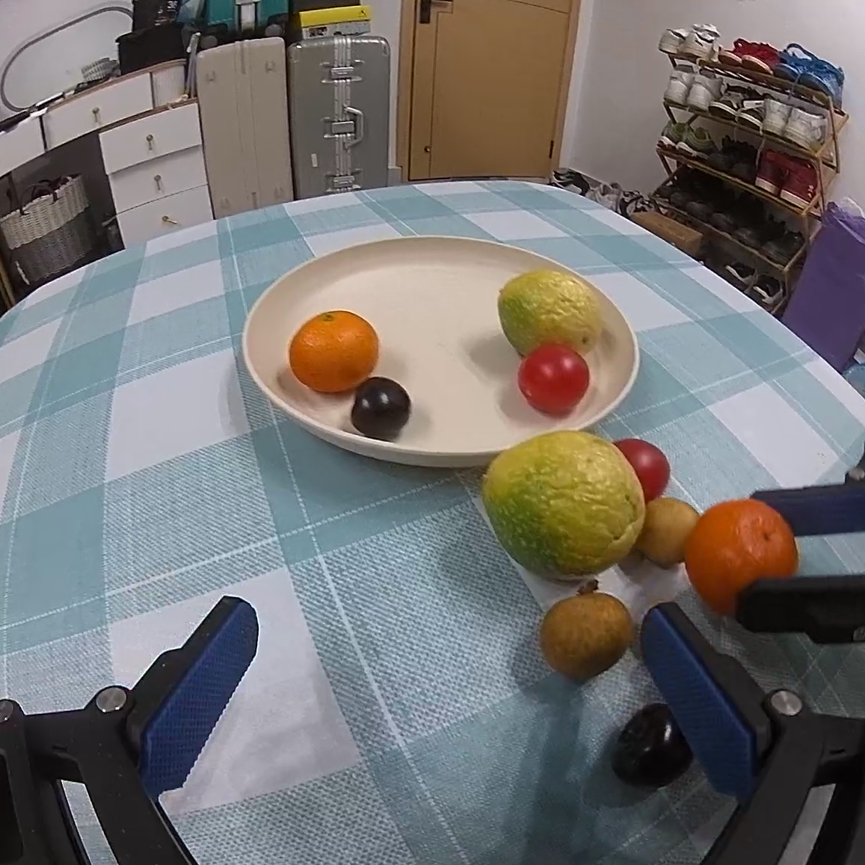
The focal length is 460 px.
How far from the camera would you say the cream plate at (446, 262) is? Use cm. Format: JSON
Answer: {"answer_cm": 32.8}
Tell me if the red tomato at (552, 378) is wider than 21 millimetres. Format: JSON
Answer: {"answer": true}
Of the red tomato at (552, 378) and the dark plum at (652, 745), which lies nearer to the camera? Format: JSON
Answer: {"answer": "dark plum"}
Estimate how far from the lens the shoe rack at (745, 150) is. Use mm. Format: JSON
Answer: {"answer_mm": 1225}
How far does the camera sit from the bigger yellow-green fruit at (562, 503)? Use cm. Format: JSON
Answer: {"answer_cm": 14.7}
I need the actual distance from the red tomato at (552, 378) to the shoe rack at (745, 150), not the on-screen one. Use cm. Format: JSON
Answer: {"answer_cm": 197.2}
